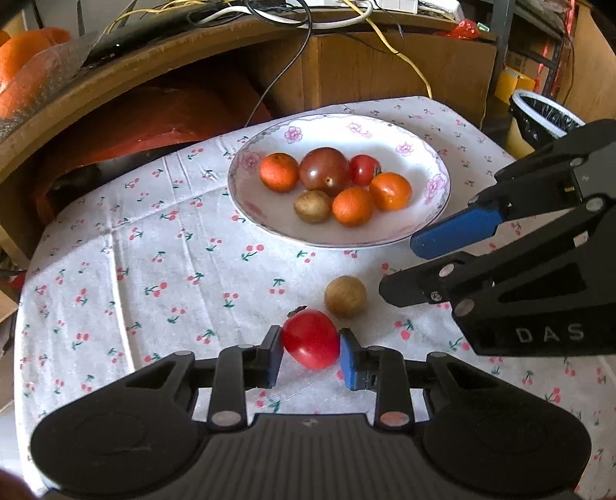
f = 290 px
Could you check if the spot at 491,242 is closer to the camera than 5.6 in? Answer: no
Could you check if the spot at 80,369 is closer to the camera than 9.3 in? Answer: yes
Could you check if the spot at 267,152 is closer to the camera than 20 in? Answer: yes
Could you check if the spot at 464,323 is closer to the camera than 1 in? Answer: no
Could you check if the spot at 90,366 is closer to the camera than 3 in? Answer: no
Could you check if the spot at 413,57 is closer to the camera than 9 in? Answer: no
